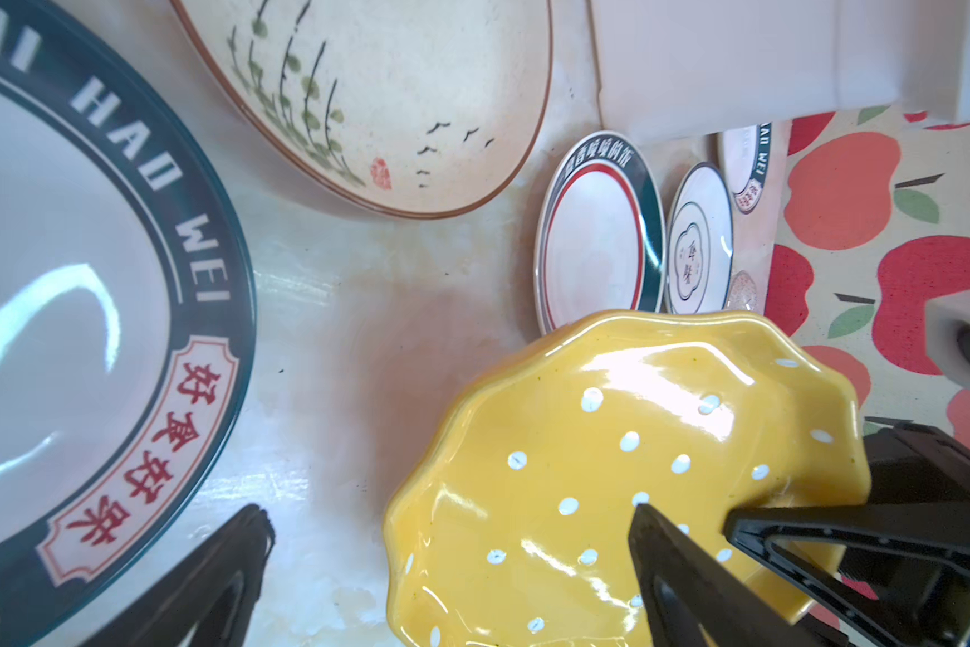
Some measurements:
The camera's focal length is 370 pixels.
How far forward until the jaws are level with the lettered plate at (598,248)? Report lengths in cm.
23.1cm
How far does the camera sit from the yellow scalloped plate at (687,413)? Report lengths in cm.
14.7cm
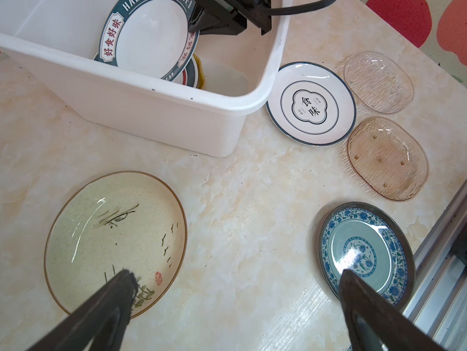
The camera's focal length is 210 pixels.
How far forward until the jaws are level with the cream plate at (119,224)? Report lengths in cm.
17.7cm
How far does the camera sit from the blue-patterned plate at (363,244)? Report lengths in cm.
33.9cm
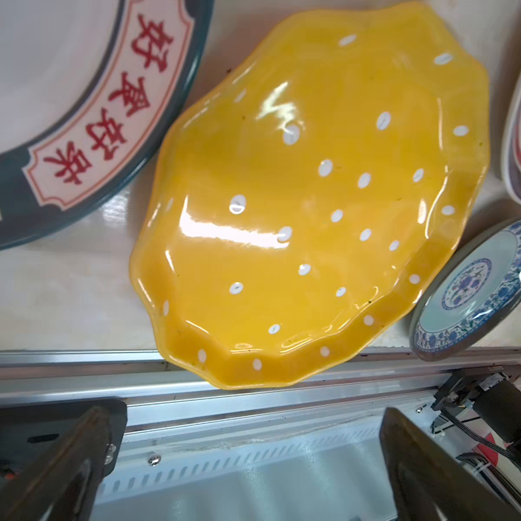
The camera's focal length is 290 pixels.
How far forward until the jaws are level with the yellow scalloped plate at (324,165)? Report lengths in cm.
8.7cm
